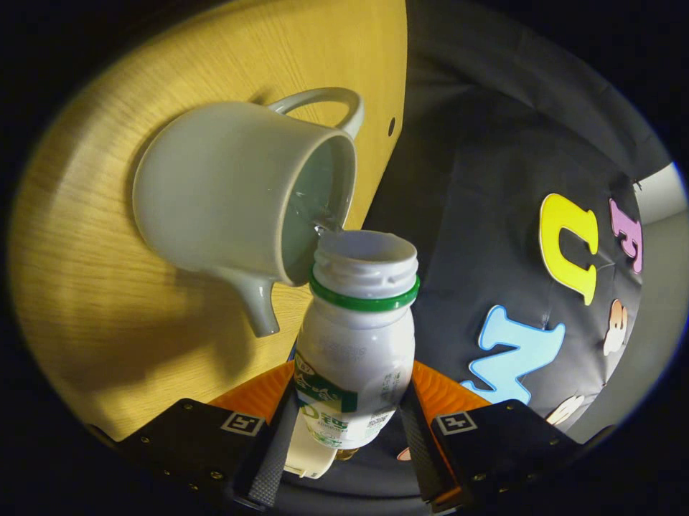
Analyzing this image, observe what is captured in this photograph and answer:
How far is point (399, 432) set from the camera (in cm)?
40.8

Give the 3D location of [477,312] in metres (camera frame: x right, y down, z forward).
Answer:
(0.311, 0.144, 0.453)

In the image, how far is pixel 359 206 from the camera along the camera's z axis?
0.48m

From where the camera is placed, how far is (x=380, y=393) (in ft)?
0.27

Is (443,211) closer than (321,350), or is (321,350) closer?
(321,350)

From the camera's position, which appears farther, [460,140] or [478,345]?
[460,140]

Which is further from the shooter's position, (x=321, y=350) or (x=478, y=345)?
(x=478, y=345)

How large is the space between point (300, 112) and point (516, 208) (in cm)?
61.8

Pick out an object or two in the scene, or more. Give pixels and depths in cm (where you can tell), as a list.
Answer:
- white water bottle [356, 358]
- wooden table [83, 286]
- pale grey teapot [227, 194]: 5.5 cm

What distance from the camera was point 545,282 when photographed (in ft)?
1.39

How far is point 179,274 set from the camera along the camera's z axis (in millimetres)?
112

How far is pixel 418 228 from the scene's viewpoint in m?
0.56

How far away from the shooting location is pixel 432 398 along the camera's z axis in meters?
0.08

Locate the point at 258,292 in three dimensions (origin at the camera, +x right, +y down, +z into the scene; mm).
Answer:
(-30, 13, 74)

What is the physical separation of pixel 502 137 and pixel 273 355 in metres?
0.99

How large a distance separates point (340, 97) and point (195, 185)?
8.2 cm

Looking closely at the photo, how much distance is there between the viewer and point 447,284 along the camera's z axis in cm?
49.0

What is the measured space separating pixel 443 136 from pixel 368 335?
801 millimetres
